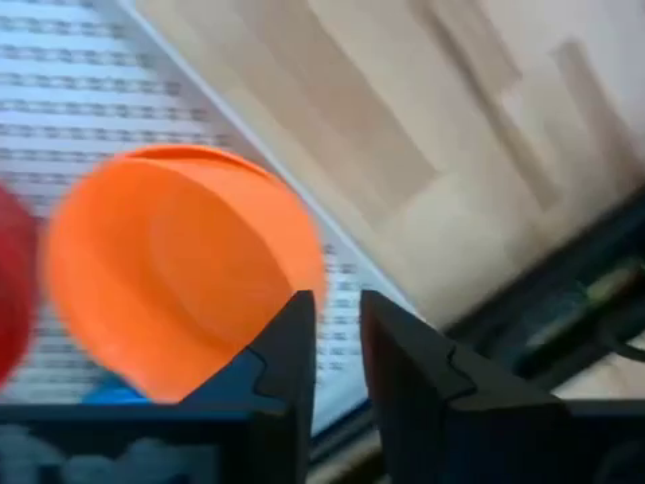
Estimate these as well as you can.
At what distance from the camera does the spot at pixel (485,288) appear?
25.9 centimetres
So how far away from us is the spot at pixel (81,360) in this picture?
24.8 centimetres
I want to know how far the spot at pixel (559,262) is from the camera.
24.3 centimetres
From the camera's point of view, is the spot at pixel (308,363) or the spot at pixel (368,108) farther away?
The spot at pixel (368,108)
